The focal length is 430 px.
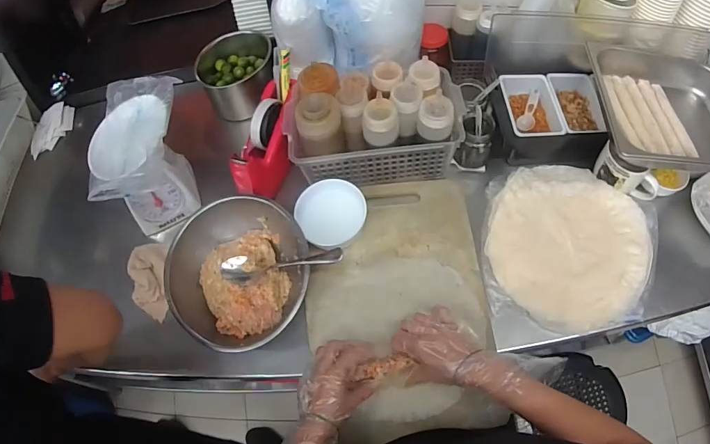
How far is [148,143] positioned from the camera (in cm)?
57.4

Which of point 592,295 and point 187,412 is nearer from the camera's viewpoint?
point 592,295

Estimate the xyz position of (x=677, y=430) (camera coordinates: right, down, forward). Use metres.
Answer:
(1.107, 0.815, 1.101)

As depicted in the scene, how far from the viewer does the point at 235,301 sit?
1.954 feet

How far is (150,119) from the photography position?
609 millimetres

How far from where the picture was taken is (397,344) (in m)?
0.528

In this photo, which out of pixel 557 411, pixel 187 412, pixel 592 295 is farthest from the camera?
pixel 187 412

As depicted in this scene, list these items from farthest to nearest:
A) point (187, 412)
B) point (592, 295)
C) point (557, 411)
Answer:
1. point (187, 412)
2. point (592, 295)
3. point (557, 411)

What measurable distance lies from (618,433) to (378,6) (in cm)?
63.9

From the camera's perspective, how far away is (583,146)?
68.8 cm

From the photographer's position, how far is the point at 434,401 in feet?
1.793

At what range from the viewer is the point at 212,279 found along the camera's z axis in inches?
24.12

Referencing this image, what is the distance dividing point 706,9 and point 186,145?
104.1cm

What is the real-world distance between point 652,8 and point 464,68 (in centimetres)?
37.6

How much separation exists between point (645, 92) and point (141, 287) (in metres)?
0.938

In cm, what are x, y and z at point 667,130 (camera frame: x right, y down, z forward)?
(51.7, -15.7, 56.7)

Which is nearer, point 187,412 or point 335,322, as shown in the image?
point 335,322

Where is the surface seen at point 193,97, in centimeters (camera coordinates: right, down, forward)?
(-33.0, -22.9, 77.8)

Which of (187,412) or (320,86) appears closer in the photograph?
(320,86)

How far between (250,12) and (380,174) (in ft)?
1.438

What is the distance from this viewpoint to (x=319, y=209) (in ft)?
2.014

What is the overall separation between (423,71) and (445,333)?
1.241ft

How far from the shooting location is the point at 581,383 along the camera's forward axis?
89.1 centimetres
